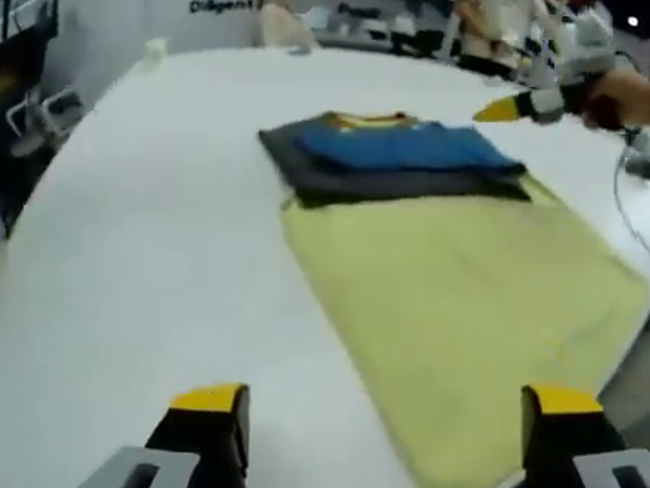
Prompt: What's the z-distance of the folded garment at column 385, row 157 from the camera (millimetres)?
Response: About 338 mm.

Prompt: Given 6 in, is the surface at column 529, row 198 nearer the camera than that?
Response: No

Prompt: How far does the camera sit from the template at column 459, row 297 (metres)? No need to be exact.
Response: It's about 0.21 m away.

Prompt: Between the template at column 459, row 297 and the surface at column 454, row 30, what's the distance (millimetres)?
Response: I'd say 2828 mm.

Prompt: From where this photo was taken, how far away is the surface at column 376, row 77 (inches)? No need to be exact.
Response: The surface at column 376, row 77 sits about 28 in away.

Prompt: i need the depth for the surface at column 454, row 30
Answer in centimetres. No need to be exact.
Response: Roughly 207 cm from the viewpoint.

